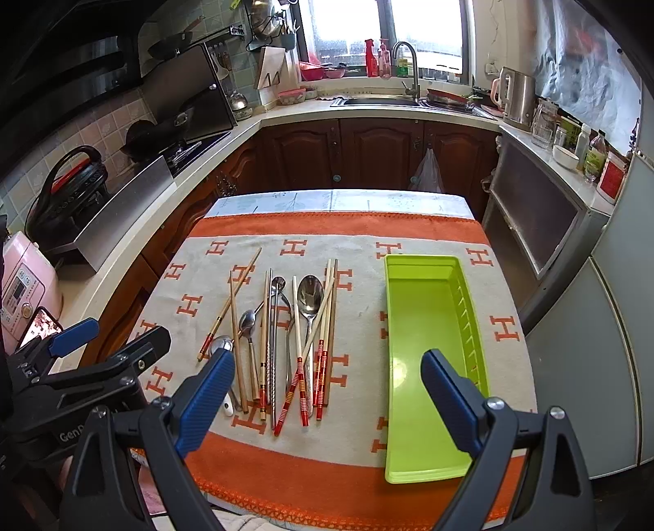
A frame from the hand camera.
what depth is the spot at (234, 438) at
In mm, please. Answer in a sentence. Answer: I'd say 252 millimeters.
Please compute the straight-line distance between the spot at (279, 218) and the spot at (332, 202). In mm, please. Tell me briefly. Answer: Just about 128 millimeters.
How far off is the spot at (396, 211) from whoever took this picture? In mm, please. Tell me briefly. Answer: 514 millimeters.
Of the spot at (390, 360) and the spot at (359, 362), which is a longer way from the camera? Answer in a sentence. Answer: That's the spot at (359, 362).
